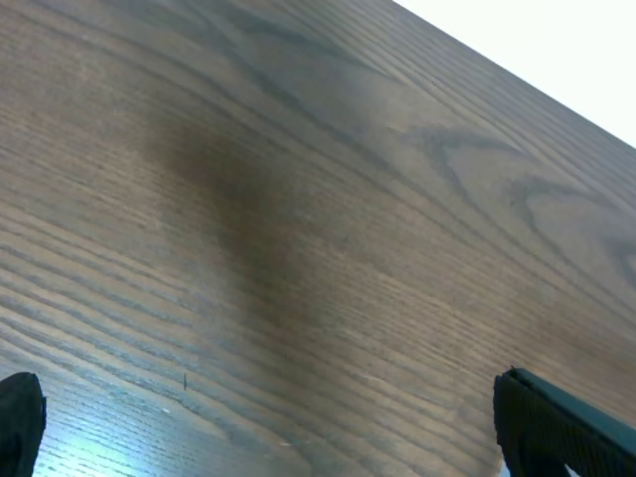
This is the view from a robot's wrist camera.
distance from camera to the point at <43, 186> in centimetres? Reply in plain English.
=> The camera is 25.2 centimeters from the point at <43, 186>.
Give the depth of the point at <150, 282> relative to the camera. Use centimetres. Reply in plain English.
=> It's 26.5 centimeters away.
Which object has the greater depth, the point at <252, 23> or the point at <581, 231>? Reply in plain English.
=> The point at <581, 231> lies farther out.
